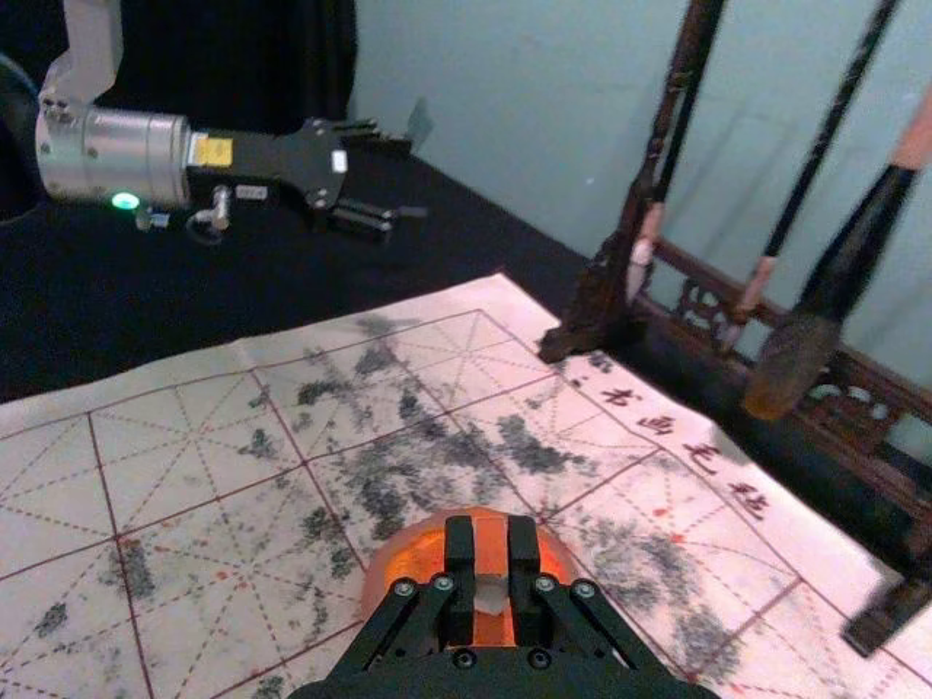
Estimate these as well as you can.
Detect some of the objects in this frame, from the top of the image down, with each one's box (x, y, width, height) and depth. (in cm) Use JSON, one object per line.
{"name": "calligraphy brush", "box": [626, 1, 98, 302], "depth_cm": 38.3}
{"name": "calligraphy brush", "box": [743, 86, 189, 333], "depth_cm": 28.9}
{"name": "wooden brush stand", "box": [540, 236, 392, 419], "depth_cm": 30.1}

